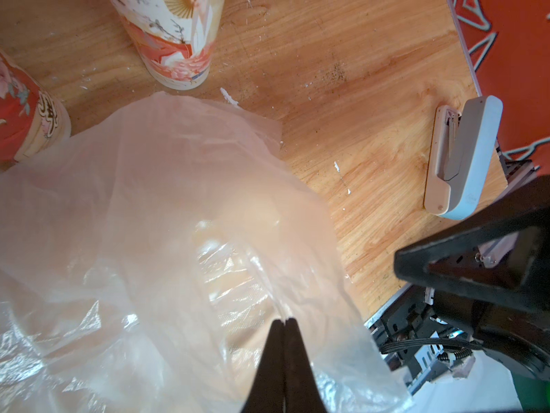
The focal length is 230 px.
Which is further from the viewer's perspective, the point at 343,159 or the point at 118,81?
the point at 343,159

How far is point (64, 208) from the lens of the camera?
0.197m

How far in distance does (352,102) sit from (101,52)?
262 millimetres

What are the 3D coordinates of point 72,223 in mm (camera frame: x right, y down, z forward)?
(-169, 13, 199)

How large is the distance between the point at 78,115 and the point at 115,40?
0.230ft

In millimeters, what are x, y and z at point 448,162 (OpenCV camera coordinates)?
(248, -58, 321)

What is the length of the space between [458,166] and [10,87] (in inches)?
16.65

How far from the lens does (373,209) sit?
0.299 m

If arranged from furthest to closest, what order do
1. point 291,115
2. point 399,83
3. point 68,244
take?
1. point 399,83
2. point 291,115
3. point 68,244

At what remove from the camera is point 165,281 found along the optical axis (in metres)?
0.222

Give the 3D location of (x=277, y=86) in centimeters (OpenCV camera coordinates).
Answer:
(0.4, -12.5, 25.4)

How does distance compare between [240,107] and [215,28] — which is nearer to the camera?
[215,28]

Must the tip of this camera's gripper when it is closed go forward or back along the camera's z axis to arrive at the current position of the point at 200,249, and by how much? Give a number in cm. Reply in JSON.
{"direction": "forward", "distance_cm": 13.5}

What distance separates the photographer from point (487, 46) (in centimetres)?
38.9

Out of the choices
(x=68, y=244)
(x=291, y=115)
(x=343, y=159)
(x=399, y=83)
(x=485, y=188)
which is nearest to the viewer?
(x=68, y=244)

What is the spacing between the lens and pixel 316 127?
0.270 meters

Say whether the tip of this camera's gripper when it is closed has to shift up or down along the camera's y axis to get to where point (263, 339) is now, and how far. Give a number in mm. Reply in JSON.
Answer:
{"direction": "down", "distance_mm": 86}

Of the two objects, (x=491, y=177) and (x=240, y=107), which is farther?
(x=491, y=177)

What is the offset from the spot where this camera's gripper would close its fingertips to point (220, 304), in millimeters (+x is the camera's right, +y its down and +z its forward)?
(-58, 44, 142)

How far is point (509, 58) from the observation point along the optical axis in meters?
0.374

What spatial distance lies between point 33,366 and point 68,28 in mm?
259

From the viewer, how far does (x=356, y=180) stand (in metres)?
0.290

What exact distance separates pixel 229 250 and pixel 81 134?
0.159 m

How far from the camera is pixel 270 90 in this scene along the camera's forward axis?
25.1 centimetres

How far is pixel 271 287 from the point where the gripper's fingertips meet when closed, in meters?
0.160

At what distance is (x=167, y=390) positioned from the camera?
0.224 metres

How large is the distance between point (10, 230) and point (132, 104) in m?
0.131
